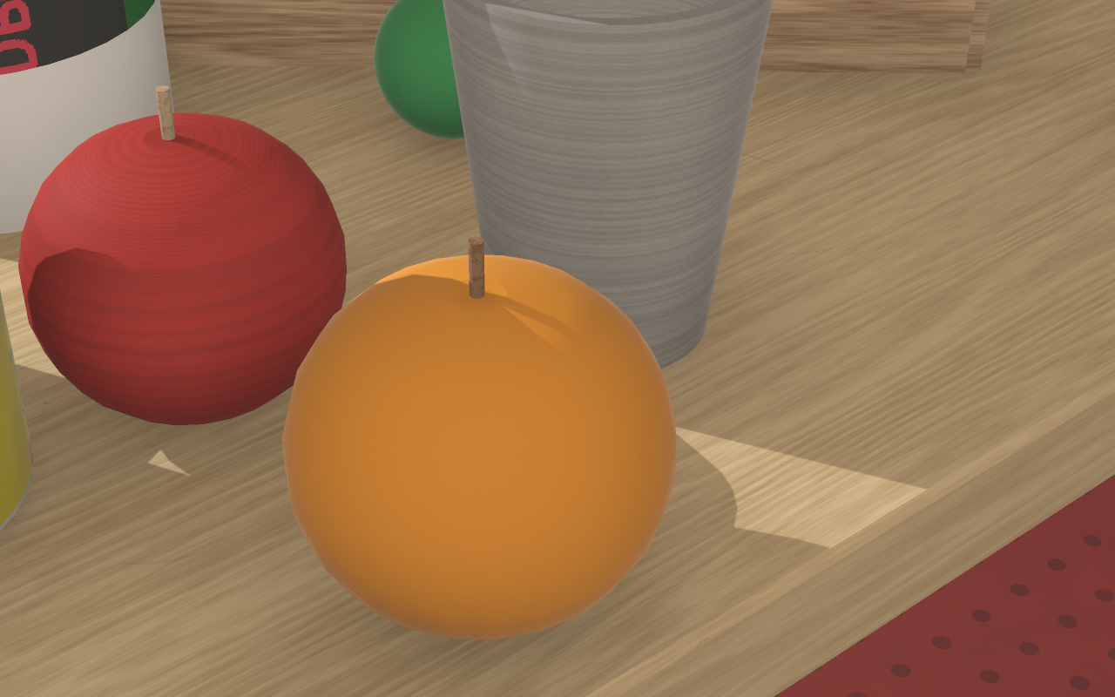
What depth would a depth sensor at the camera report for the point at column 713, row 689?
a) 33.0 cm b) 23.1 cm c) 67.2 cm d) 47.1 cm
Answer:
a)
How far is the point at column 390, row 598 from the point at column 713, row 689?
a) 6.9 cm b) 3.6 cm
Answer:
a)
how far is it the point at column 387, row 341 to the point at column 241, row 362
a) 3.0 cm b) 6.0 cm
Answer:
b)
